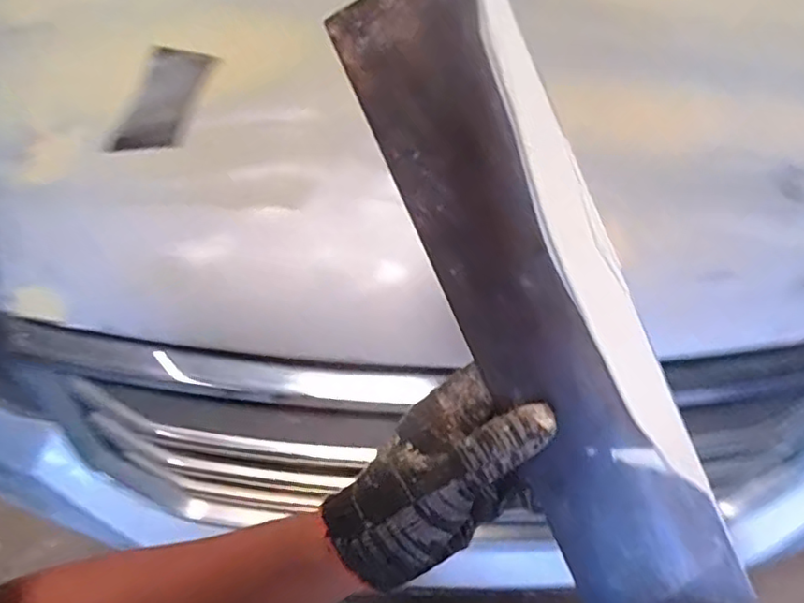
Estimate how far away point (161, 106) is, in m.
0.616
